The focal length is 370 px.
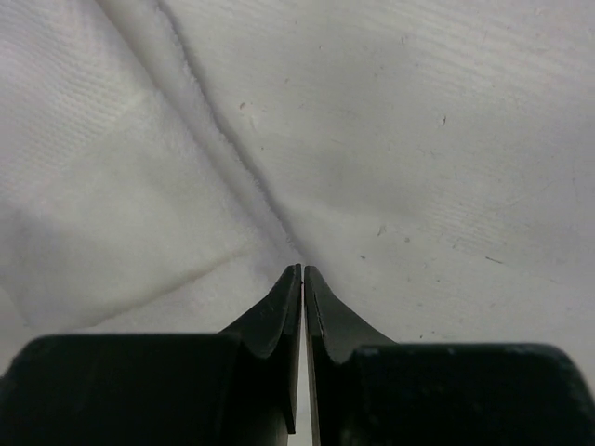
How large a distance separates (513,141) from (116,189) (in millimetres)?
221

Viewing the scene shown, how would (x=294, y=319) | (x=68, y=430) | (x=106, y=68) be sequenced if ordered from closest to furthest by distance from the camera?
(x=68, y=430), (x=294, y=319), (x=106, y=68)

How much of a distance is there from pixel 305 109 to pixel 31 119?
0.545ft

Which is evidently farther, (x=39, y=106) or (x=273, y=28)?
(x=39, y=106)

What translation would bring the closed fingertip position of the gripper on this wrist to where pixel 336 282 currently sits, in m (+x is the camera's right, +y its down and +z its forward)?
(0.020, 0.014, 0.072)

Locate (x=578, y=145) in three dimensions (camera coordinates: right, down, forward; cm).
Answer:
(12.6, -3.8, 16.6)

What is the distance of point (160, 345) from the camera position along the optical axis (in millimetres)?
33

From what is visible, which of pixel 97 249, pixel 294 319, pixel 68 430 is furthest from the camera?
pixel 97 249

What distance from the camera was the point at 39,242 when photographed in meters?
0.26

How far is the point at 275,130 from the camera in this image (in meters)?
0.19

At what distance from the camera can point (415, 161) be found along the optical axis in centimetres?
18.3

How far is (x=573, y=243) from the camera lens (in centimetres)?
18.5

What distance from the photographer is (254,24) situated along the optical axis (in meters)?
0.17

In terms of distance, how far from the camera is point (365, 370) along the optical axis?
0.03 metres

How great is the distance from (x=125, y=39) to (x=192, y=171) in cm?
7.4

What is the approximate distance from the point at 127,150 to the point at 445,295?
0.20 metres

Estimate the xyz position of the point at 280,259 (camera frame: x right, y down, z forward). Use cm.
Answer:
(-1.5, 1.9, 22.2)

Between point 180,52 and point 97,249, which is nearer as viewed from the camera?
point 180,52

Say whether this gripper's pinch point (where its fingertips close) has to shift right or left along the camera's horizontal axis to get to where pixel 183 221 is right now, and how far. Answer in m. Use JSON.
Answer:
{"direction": "left", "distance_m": 0.073}

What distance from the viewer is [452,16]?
0.15 metres

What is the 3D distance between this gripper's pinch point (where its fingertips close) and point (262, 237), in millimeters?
74

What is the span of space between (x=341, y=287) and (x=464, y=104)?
12.0 centimetres

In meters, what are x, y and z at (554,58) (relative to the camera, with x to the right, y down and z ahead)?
(0.106, -0.073, 0.154)

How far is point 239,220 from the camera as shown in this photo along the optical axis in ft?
0.71

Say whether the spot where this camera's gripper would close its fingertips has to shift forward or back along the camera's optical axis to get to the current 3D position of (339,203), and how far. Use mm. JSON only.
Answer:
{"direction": "forward", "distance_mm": 50}

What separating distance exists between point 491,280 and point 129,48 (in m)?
0.23
